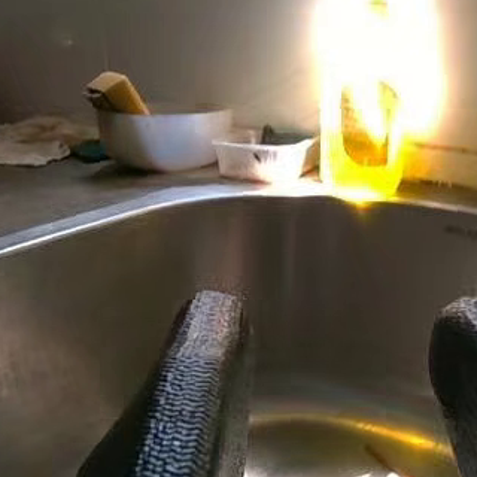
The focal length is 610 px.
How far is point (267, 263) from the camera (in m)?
0.499
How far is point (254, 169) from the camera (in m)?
0.524
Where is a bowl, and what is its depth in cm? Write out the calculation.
Pixel: (166, 140)
Edges: (100, 137), (222, 137)
Size in the image = 222 - 100 = 122 px
Physical size: about 11.2 cm
Distance = focal length * physical size / size in the image = 610 * 11.2 / 122 = 56.0 cm
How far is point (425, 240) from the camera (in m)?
0.474
